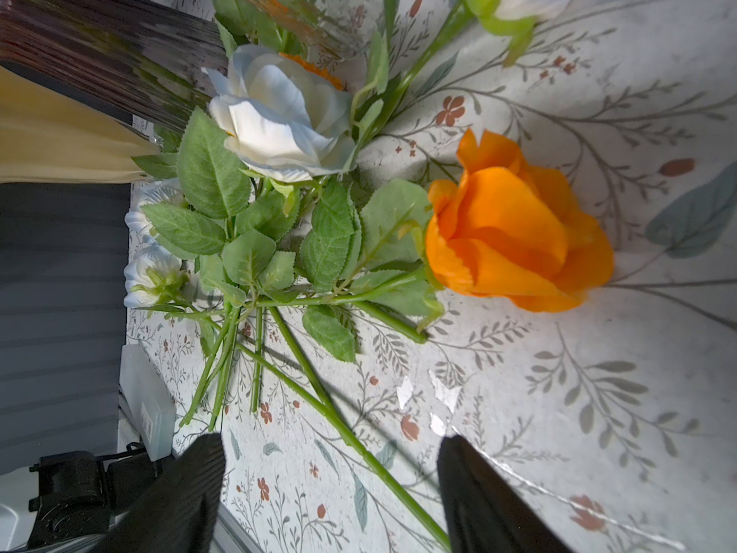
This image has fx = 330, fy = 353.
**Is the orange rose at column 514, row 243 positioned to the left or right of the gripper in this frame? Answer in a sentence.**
The lateral correction needed for the orange rose at column 514, row 243 is to the right.

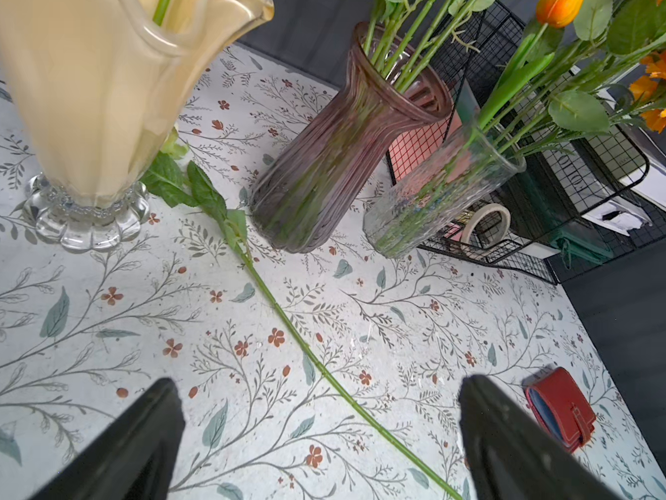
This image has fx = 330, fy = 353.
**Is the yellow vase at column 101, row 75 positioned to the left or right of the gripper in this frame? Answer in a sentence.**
The lateral correction needed for the yellow vase at column 101, row 75 is to the left.

